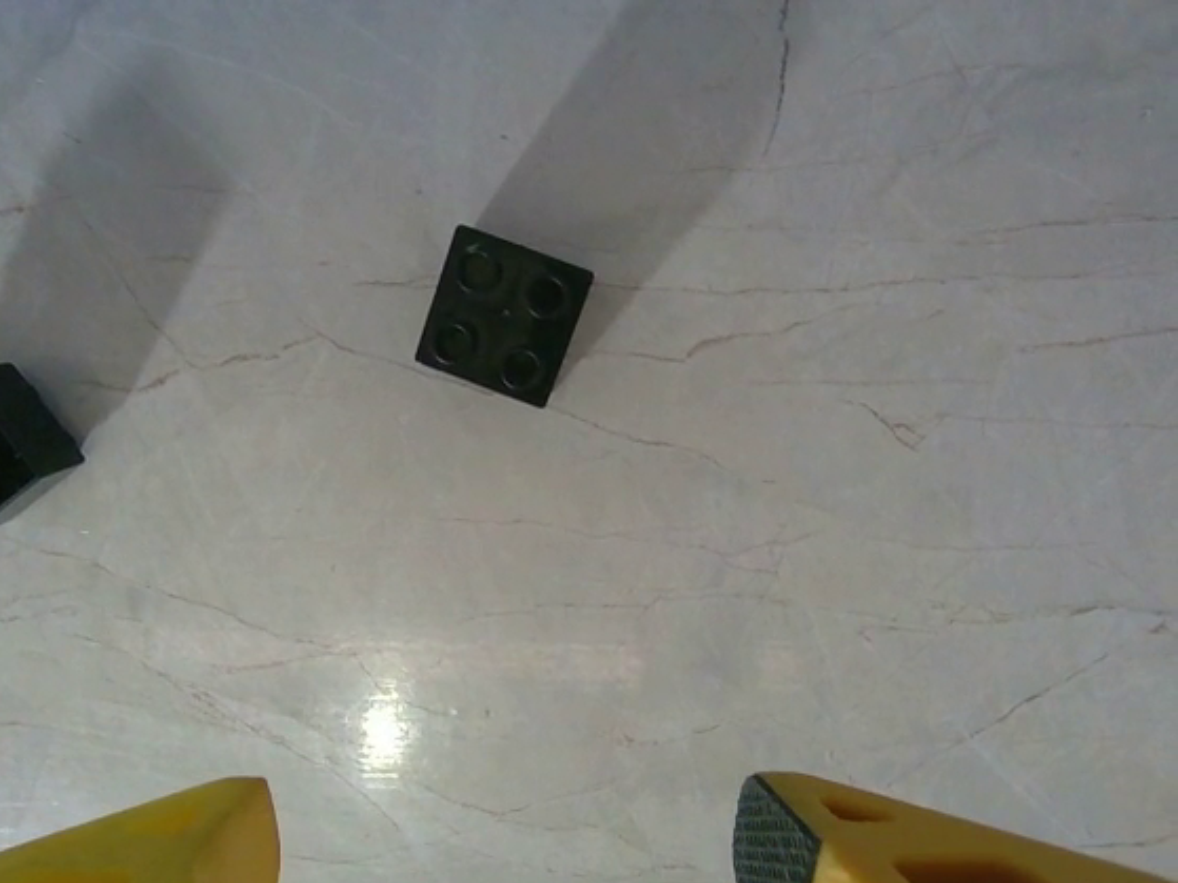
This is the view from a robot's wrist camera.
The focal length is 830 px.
**Question:** Width of the black lego please.
**Answer:** Somewhere near 0.031 m.

**Question:** Depth to the black lego, please.
**Answer:** It's about 0.179 m away.

